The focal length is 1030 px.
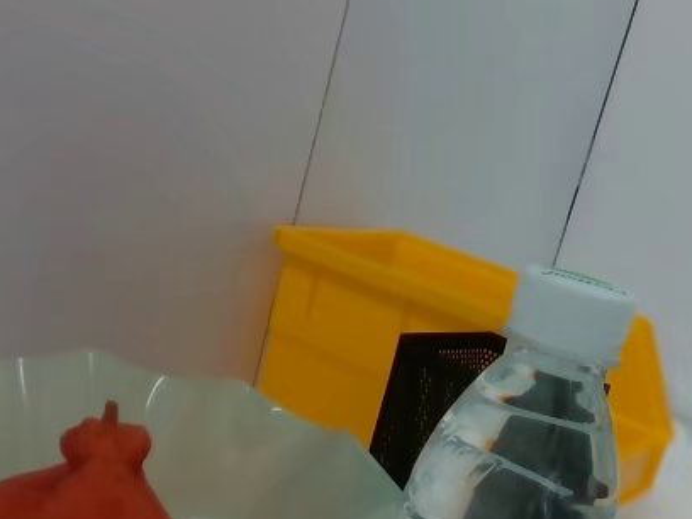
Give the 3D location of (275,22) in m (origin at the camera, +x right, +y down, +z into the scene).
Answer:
(-0.038, -0.128, 0.570)

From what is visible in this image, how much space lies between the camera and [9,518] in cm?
33.6

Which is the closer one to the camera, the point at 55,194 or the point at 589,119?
the point at 55,194

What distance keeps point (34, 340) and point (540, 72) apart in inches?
19.52

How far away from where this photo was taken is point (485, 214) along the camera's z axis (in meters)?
0.836

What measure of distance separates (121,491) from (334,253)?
24.2 cm

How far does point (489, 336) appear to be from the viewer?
0.509 m

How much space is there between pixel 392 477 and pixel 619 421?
0.657ft

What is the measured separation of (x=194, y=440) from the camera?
1.600 ft

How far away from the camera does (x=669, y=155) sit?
922 mm

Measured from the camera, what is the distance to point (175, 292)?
565mm

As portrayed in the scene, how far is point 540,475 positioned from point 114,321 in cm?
31.7

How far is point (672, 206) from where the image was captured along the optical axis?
920mm

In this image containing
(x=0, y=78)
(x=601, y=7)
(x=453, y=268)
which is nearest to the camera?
(x=0, y=78)

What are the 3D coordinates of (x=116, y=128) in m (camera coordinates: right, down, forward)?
(-0.109, -0.063, 0.500)

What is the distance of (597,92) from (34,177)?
607 mm

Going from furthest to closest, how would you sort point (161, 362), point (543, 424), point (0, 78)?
point (161, 362) → point (0, 78) → point (543, 424)

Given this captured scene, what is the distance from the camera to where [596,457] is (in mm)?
273

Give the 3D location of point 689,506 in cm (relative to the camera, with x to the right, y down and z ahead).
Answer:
(22.7, 16.4, 67.8)

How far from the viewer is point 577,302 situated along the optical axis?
0.875 feet

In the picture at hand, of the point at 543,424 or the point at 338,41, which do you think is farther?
the point at 338,41

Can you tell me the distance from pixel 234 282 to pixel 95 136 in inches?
5.69

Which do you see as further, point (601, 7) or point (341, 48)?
point (601, 7)
